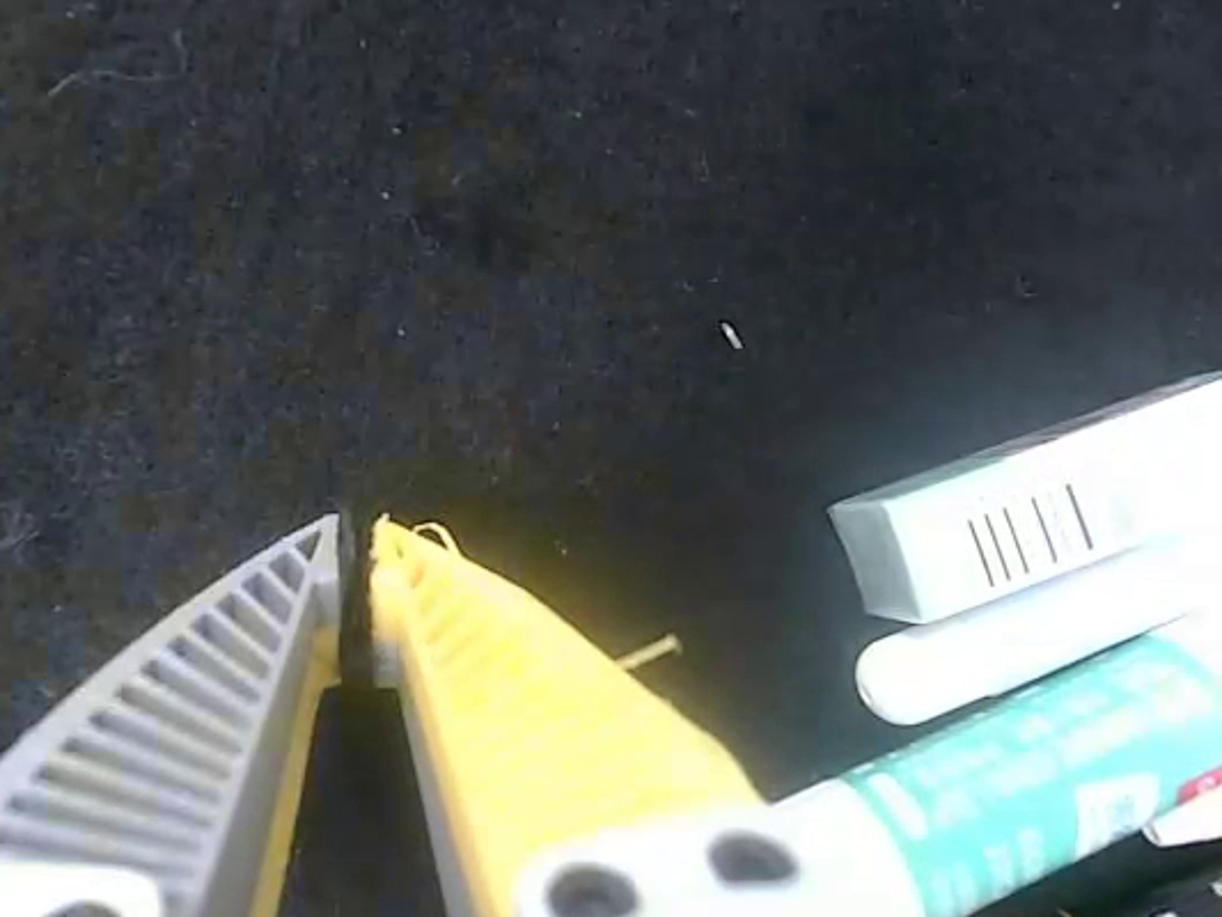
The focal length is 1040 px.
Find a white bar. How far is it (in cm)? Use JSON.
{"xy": [1042, 510], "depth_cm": 14.7}
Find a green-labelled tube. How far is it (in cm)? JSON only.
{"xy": [1051, 798], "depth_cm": 13.9}
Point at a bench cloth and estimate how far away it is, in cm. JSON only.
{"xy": [445, 136], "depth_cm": 15.8}
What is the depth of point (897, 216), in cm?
16.2
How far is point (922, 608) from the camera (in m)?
0.147
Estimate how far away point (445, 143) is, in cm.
15.8
